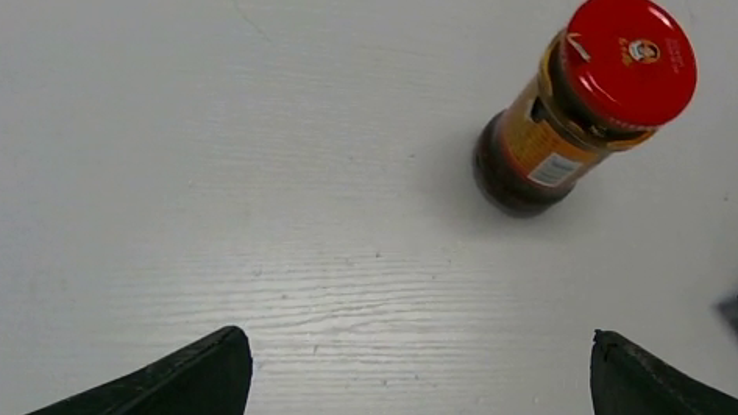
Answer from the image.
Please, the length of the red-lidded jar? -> I'd guess 5.6 in.
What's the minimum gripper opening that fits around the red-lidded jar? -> I'd say 2.2 in.
